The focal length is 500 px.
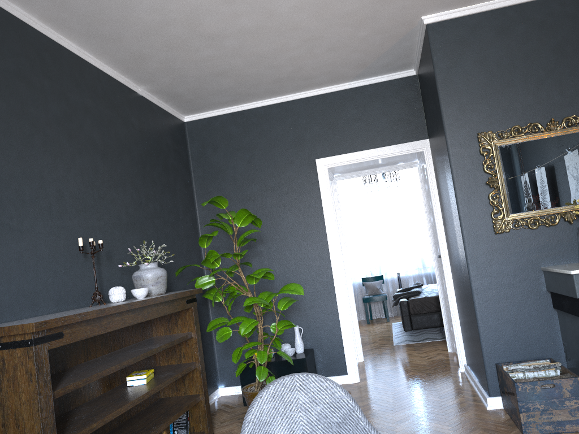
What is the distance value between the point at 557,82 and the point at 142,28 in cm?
301

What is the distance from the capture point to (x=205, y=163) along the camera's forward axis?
17.7ft

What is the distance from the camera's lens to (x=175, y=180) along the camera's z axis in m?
4.98

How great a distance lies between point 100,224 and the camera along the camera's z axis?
3.54 metres

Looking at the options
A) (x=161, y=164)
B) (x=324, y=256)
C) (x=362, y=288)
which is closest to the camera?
(x=161, y=164)

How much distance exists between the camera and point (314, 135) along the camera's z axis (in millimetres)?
5192

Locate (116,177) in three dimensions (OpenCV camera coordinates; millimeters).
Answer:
(-1328, -368, 3855)

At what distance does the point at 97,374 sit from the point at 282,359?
7.70 ft

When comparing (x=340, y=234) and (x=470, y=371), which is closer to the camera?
(x=470, y=371)

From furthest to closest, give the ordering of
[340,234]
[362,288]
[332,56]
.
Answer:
[362,288]
[340,234]
[332,56]

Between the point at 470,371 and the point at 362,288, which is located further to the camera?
the point at 362,288

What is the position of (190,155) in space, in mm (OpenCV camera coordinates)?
(-1078, -753, 5445)

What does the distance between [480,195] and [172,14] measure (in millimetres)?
2545

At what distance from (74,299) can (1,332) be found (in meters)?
1.02

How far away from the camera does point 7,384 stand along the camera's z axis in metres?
2.13

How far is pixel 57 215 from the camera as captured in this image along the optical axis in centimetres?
308

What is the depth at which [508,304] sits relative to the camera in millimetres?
3694

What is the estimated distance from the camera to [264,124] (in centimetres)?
530

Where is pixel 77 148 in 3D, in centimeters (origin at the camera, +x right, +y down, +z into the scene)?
(-144, -52, 340)

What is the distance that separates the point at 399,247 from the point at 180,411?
667 cm

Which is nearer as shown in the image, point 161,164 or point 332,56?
point 332,56

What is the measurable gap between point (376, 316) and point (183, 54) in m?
6.76

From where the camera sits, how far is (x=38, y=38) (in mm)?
3171
